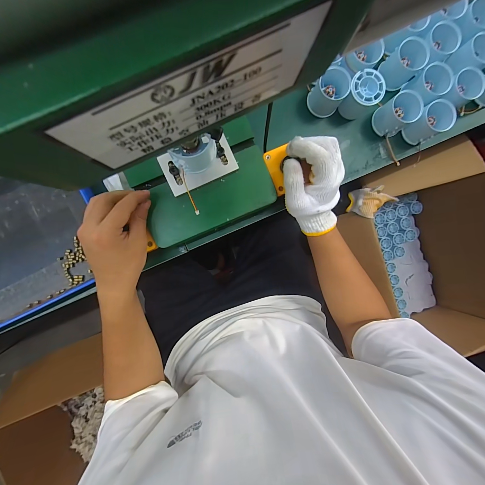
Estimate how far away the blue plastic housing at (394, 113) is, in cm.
38.7
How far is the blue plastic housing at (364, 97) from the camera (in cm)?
38.3
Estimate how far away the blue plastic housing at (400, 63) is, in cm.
38.5
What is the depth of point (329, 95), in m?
0.355
